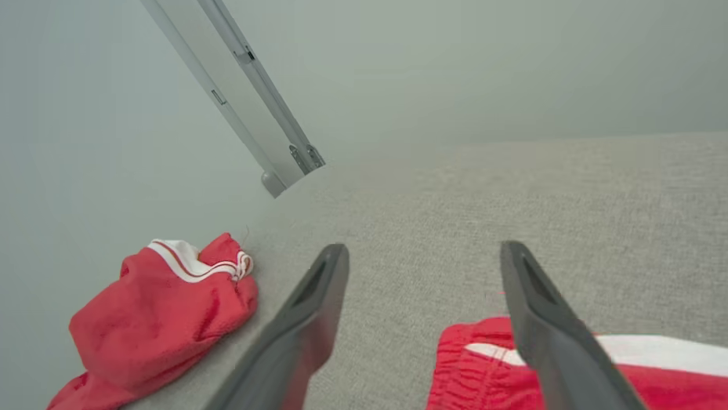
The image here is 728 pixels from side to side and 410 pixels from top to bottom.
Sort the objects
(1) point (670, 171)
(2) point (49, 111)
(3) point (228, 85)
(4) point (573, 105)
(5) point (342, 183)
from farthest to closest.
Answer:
1. (3) point (228, 85)
2. (2) point (49, 111)
3. (4) point (573, 105)
4. (5) point (342, 183)
5. (1) point (670, 171)

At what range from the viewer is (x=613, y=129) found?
1.833ft

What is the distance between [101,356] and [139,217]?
0.606m

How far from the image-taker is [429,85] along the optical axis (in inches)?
28.15

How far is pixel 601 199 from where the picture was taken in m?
0.250

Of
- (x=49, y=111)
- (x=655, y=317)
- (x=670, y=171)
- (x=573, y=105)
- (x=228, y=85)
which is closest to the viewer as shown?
(x=655, y=317)

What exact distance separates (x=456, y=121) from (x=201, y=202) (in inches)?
23.51

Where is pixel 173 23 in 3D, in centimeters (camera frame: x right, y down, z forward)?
(-39.3, -37.6, 85.8)

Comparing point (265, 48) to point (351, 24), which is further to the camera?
point (265, 48)

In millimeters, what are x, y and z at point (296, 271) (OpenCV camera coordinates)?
(-59, 60, 354)

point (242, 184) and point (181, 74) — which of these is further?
point (242, 184)

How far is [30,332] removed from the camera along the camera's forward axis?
0.716 metres

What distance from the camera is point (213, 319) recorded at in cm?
31.6

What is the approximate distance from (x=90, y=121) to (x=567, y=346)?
90.0cm

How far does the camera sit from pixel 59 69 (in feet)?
2.382

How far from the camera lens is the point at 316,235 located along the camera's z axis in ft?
1.277

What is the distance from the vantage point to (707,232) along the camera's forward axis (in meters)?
0.192

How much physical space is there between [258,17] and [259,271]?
675mm

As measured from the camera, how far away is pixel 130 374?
29.0 centimetres

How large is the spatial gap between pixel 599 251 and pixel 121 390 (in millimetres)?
370

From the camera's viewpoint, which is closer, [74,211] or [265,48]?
[74,211]

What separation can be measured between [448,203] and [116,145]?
72.8cm

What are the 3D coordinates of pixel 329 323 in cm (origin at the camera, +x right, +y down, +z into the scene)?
(-0.8, 2.7, 8.9)
